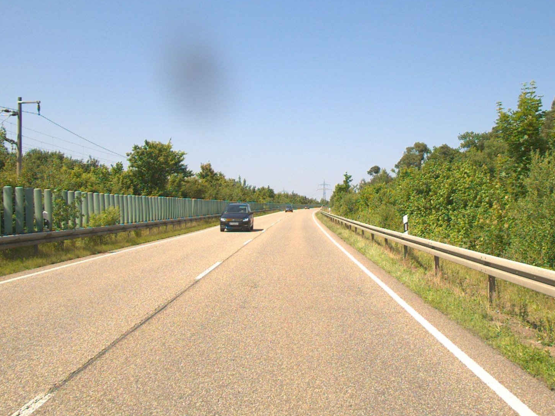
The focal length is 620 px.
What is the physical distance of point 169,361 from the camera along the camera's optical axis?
20.2 ft

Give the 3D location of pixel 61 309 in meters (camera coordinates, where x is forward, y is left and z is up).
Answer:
(9.22, 3.15, -1.42)

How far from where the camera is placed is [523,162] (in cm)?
1719

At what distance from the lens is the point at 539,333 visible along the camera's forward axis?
7889 mm

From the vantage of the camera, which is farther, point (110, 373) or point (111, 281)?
point (111, 281)

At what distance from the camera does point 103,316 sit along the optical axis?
8.63 metres

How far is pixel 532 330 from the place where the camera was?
26.6 ft

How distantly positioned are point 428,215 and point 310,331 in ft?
76.6

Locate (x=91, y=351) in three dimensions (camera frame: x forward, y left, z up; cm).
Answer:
(662, 194, -143)

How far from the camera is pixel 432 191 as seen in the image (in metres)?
29.2

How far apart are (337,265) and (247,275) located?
3.12 metres

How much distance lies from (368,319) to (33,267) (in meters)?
9.94

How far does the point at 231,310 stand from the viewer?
9222mm

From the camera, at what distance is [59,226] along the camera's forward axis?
65.6 ft

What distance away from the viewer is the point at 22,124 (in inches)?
1845

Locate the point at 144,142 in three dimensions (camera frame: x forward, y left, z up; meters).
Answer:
(49.74, 10.50, 4.94)

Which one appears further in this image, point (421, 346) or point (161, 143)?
point (161, 143)

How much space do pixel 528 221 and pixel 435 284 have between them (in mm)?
4671

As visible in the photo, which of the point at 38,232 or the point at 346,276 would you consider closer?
the point at 346,276

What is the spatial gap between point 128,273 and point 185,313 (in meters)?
5.66

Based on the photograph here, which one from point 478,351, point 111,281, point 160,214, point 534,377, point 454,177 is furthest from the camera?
point 160,214

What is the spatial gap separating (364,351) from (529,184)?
10475mm

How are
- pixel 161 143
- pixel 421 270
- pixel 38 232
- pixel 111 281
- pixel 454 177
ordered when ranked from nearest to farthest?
pixel 111 281
pixel 421 270
pixel 38 232
pixel 454 177
pixel 161 143
